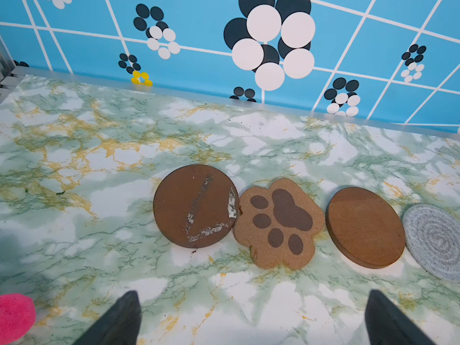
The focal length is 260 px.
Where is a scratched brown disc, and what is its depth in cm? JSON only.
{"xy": [197, 194], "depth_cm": 36.0}
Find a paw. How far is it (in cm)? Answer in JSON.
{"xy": [280, 220], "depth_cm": 36.0}
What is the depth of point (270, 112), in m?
0.499
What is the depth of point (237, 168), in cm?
40.9
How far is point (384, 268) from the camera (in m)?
0.348
